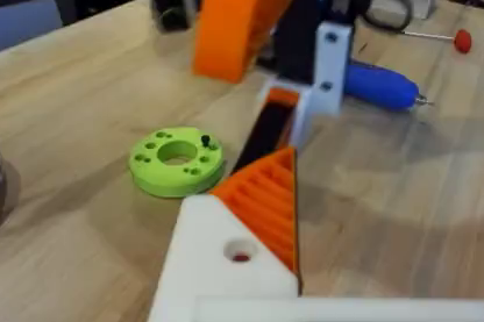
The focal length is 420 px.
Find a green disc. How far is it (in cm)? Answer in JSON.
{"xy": [177, 162], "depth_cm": 42.5}
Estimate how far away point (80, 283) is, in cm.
31.4
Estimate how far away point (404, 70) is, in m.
0.63
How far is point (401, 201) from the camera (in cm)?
40.9
